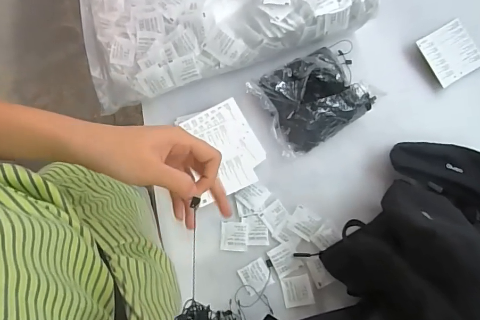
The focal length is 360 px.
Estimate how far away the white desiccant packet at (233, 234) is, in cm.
51.7
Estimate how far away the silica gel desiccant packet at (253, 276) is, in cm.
50.4
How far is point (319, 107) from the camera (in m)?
0.520
